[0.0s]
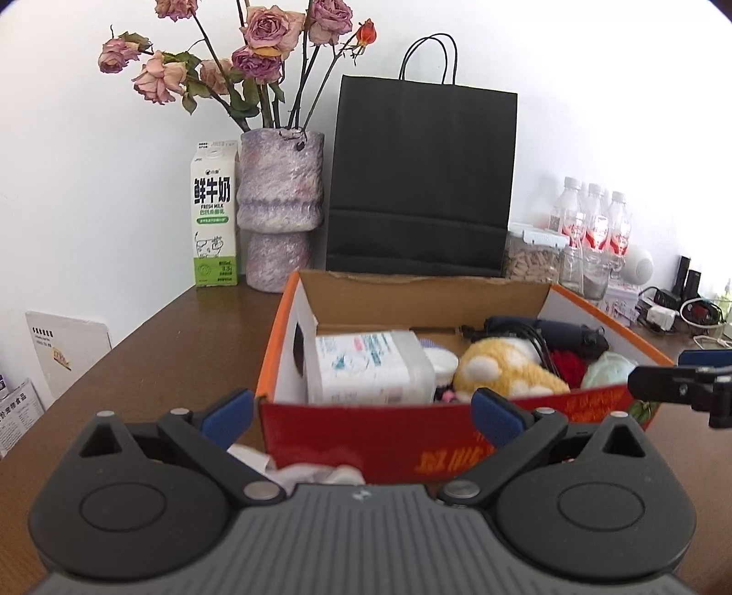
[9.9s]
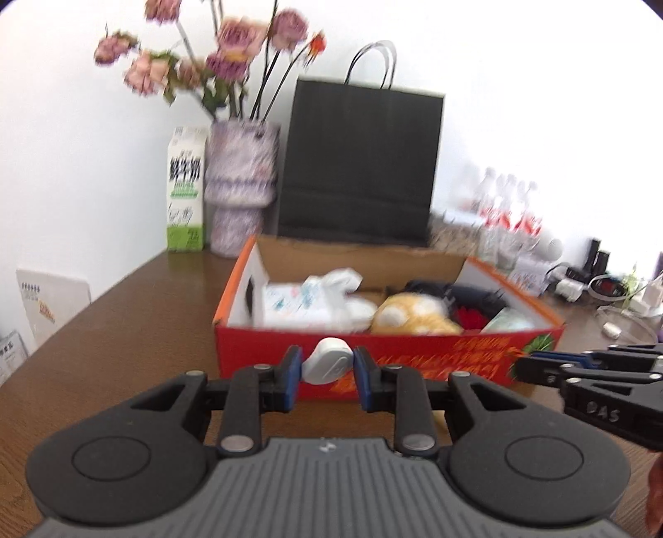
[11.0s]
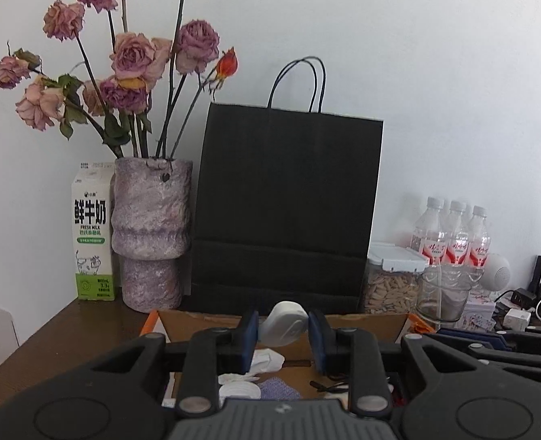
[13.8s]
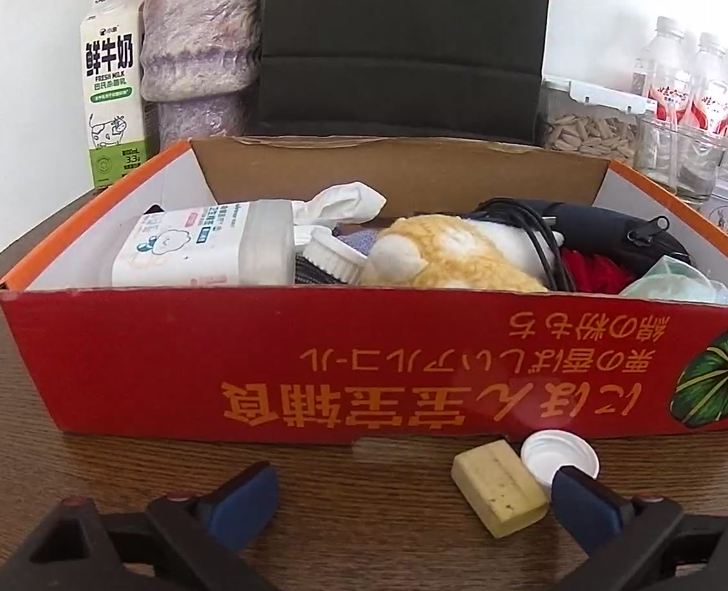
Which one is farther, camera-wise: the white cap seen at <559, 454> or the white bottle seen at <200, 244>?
white bottle
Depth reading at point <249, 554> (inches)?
5.3
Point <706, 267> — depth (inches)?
8.6
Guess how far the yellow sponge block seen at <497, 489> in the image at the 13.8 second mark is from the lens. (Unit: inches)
5.7
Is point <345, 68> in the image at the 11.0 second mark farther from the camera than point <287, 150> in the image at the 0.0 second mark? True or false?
true
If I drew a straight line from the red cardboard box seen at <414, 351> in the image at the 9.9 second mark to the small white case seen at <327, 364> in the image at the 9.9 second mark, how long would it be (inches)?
4.2
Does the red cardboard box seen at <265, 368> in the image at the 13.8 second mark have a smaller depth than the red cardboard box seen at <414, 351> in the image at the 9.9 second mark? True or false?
true
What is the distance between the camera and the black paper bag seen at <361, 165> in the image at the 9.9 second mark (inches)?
19.4
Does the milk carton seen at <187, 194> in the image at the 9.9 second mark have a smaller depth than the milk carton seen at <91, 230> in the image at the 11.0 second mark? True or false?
false
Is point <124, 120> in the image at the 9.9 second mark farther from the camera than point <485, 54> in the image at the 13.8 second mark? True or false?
true
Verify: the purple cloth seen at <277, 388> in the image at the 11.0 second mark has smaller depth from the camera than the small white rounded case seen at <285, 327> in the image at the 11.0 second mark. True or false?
false
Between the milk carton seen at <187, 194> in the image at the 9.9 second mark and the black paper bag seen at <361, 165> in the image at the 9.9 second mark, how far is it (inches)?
12.6
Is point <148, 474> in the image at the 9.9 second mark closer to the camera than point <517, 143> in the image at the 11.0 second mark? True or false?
true
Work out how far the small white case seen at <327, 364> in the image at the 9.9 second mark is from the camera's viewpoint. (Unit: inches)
5.6
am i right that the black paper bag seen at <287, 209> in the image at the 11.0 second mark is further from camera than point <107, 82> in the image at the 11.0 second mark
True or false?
true
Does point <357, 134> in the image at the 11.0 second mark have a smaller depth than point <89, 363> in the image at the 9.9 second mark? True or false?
false
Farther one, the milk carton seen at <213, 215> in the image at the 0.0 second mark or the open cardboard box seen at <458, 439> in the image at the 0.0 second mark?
milk carton
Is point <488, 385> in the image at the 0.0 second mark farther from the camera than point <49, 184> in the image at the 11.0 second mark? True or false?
false
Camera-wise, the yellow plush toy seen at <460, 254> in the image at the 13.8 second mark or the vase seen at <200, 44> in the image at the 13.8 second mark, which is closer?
yellow plush toy
